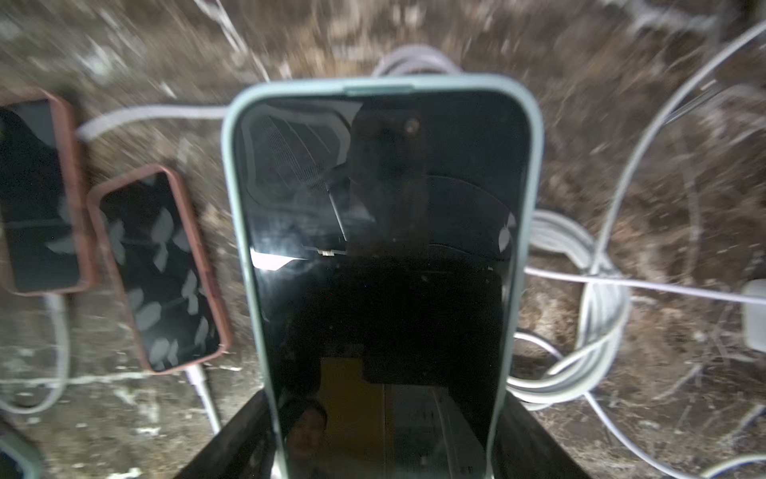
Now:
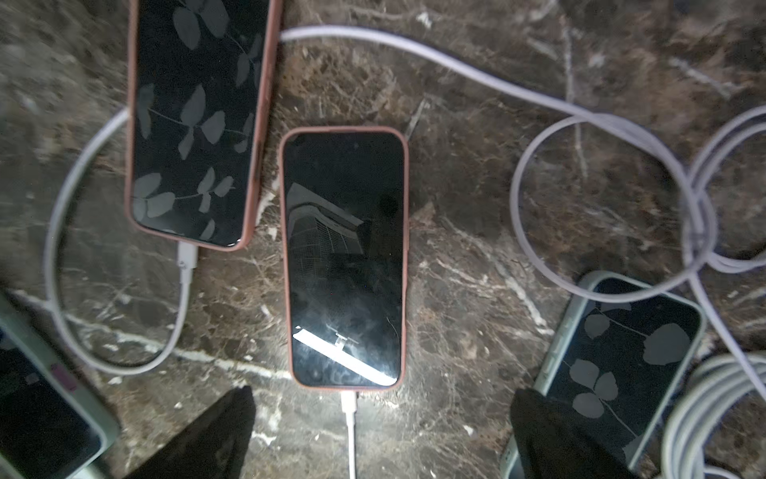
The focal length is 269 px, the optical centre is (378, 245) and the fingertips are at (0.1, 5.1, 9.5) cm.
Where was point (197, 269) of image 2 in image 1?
[69, 312]
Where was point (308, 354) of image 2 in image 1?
[161, 348]
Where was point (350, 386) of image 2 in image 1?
[192, 361]
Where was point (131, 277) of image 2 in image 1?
[27, 335]
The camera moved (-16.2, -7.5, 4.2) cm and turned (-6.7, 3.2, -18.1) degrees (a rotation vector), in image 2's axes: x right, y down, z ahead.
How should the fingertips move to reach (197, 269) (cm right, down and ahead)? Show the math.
In image 1: (69, 312)
Lens distortion: small
Corrected for the turn = (69, 312) rotated by (6.7, -3.2, 18.1) degrees = (31, 176)
Parallax in x = 31 - 197 = -166 px
Pixels from centre = 31 - 378 = -347 px
Depth = (focal length · move right - pixels from centre · move ahead) / parallax = (269 · (-16.2) - (-347) · 4.2) / (-166) = (-4357.8 - (-1457.4)) / (-166) = -2900.4 / (-166) = 17.5 cm
Right of the camera = (x - centre x) · depth / focal length = (197 - 378) · 17.5 / 269 = -11.8 cm
Down from the camera = (y - centre y) · depth / focal length = (269 - 245) · 17.5 / 269 = 1.6 cm
From the fingertips = (right, down, depth) - fingertips = (-11.8, 1.6, 17.5) - (0.1, 5.1, 9.5) = (-11.9, -3.5, 8.0) cm
Between the fingers? no
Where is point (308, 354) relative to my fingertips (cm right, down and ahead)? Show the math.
In image 1: (161, 348)
Lens distortion: small
Corrected for the turn = (161, 348) rotated by (6.7, -3.2, 18.1) degrees = (123, 242)
Parallax in x = 123 - 308 = -185 px
Pixels from centre = 123 - 378 = -255 px
Depth = (focal length · move right - pixels from centre · move ahead) / parallax = (269 · (-16.2) - (-255) · 4.2) / (-185) = (-4357.8 - (-1071)) / (-185) = -3286.8 / (-185) = 17.8 cm
Right of the camera ≈ -4.6 cm
Down from the camera ≈ 6.7 cm
From the fingertips = (right, down, depth) - fingertips = (-4.6, 6.7, 17.8) - (0.1, 5.1, 9.5) = (-4.7, 1.6, 8.3) cm
Between the fingers? no
